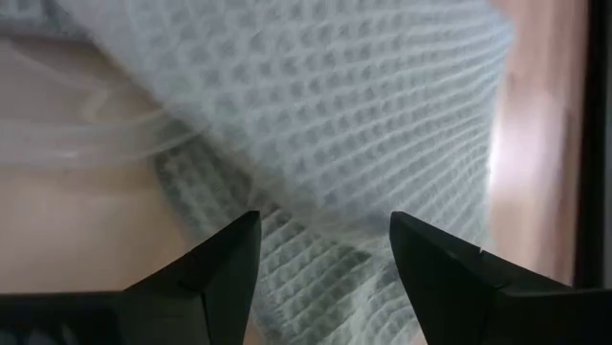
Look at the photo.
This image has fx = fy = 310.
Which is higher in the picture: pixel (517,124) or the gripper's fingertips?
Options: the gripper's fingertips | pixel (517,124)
pixel (517,124)
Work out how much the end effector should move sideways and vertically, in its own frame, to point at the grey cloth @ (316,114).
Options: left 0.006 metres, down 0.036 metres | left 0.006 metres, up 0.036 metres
left 0.006 metres, up 0.036 metres
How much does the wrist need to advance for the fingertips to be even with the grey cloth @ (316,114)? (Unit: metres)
0.015 metres
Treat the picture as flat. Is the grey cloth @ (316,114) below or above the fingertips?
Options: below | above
above
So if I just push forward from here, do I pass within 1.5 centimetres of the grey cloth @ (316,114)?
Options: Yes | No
No
